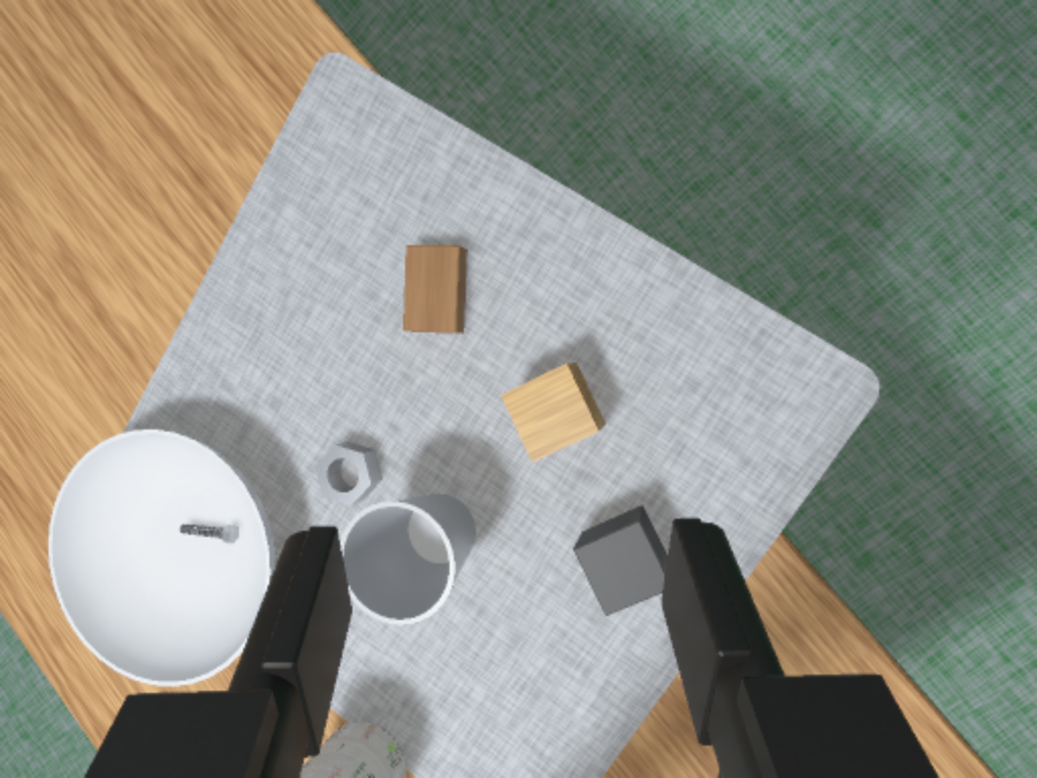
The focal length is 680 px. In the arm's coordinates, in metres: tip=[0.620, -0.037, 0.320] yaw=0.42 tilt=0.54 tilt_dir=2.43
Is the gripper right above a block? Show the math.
Block: at (553, 410)
Spot straight below the gripper: (622, 423)
Error right in the image ≈ -0.038 m
Error up in the image ≈ 0.013 m
Image right, in the arm's axes = (cos(yaw), sin(yaw)) = (cos(0.42), sin(0.42)) = (0.913, 0.408)
Image up, in the arm's axes = (-sin(yaw), cos(yaw)) = (-0.408, 0.913)
Move = error right · image right + error up · image up = -0.038 · (0.913, 0.408) + 0.013 · (-0.408, 0.913) = (-0.040, -0.004) m
Goal = tip + move = (0.620, -0.037) + (-0.040, -0.004) = (0.580, -0.041) m
Length of the move = √((-0.040)² + (-0.004)²) = 0.040 m
Lined up (within 0.02 m)? 0.040 ≥ 0.02, so no
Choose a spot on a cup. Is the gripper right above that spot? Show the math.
Cup: at (406, 556)
Spot straight below the gripper: (622, 423)
Error right in the image ≈ -0.150 m
Error up in the image ≈ -0.092 m
Image right, in the arm's axes = (cos(yaw), sin(yaw)) = (cos(0.42), sin(0.42)) = (0.913, 0.408)
Image up, in the arm's axes = (-sin(yaw), cos(yaw)) = (-0.408, 0.913)
Move = error right · image right + error up · image up = -0.150 · (0.913, 0.408) + (-0.092) · (-0.408, 0.913) = (-0.099, -0.145) m
Goal = tip + move = (0.620, -0.037) + (-0.099, -0.145) = (0.521, -0.182) m
Length of the move = √((-0.099)² + (-0.145)²) = 0.176 m
Lined up (within 0.02 m)? 0.176 ≥ 0.02, so no
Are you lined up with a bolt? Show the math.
Bolt: at (211, 531)
Spot straight below the gripper: (622, 423)
Error right in the image ≈ -0.307 m
Error up in the image ≈ -0.083 m
Image right, in the arm's axes = (cos(yaw), sin(yaw)) = (cos(0.42), sin(0.42)) = (0.913, 0.408)
Image up, in the arm's axes = (-sin(yaw), cos(yaw)) = (-0.408, 0.913)
Move = error right · image right + error up · image up = -0.307 · (0.913, 0.408) + (-0.083) · (-0.408, 0.913) = (-0.246, -0.201) m
Goal = tip + move = (0.620, -0.037) + (-0.246, -0.201) = (0.374, -0.238) m
Length of the move = √((-0.246)² + (-0.201)²) = 0.318 m
Lined up (within 0.02 m)? 0.318 ≥ 0.02, so no
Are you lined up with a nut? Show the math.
Nut: at (337, 481)
Spot straight below the gripper: (622, 423)
Error right in the image ≈ -0.205 m
Error up in the image ≈ -0.042 m
Image right, in the arm's axes = (cos(yaw), sin(yaw)) = (cos(0.42), sin(0.42)) = (0.913, 0.408)
Image up, in the arm's axes = (-sin(yaw), cos(yaw)) = (-0.408, 0.913)
Move = error right · image right + error up · image up = -0.205 · (0.913, 0.408) + (-0.042) · (-0.408, 0.913) = (-0.170, -0.122) m
Goal = tip + move = (0.620, -0.037) + (-0.170, -0.122) = (0.450, -0.159) m
Length of the move = √((-0.170)² + (-0.122)²) = 0.209 m
Lined up (within 0.02 m)? 0.209 ≥ 0.02, so no
